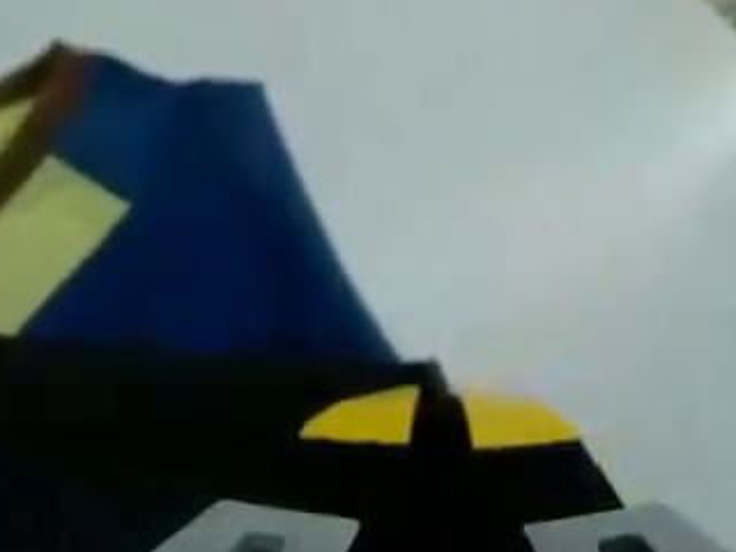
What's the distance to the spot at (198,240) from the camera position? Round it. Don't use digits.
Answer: fifteen centimetres
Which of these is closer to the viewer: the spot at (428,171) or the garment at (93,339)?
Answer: the garment at (93,339)
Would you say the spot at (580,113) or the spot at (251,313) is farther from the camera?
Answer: the spot at (580,113)
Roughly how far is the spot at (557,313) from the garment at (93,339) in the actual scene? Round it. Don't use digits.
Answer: sixteen centimetres
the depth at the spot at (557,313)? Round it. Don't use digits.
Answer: eighteen centimetres
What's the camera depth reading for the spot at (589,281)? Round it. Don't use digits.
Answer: nineteen centimetres
